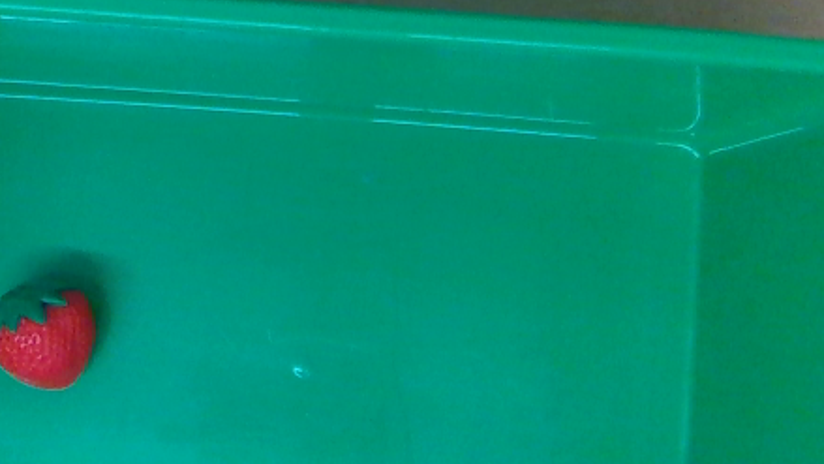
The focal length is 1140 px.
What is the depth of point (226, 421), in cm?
52.1
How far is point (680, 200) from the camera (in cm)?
51.8
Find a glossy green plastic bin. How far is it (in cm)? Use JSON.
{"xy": [445, 286], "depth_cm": 52.0}
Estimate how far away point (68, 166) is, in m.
0.528
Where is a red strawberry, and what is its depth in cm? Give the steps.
Pixel: (42, 325)
Endpoints: (29, 384), (49, 286)
Size in pixels = sqrt((49 - 29)^2 + (384 - 286)^2) = 100 px
True size: about 4.2 cm
Distance from the camera = focal length * true size / size in pixels = 1140 * 4.2 / 100 = 47.9 cm
